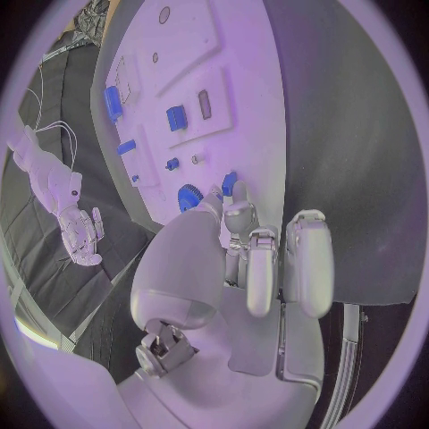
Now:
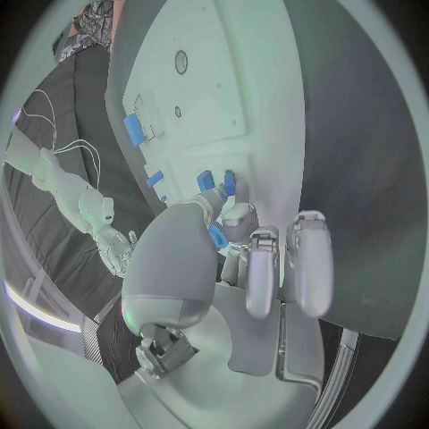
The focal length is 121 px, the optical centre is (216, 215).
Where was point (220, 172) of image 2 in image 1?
[193, 102]
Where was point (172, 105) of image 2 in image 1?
[151, 53]
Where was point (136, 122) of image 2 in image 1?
[115, 93]
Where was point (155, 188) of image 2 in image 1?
[128, 170]
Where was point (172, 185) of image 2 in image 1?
[144, 153]
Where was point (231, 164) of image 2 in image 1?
[205, 86]
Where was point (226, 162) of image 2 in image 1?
[199, 86]
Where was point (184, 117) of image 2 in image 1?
[161, 61]
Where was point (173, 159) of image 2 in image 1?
[147, 120]
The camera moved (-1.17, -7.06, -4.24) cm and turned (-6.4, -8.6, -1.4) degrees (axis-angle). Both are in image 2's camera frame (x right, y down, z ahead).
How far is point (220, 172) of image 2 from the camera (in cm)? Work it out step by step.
In image 1: (193, 102)
Lens distortion: too large to triangulate
Depth by eye ≈ 14.4 cm
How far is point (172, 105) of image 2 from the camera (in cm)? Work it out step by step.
In image 1: (151, 53)
Lens distortion: too large to triangulate
Depth by eye ≈ 13.1 cm
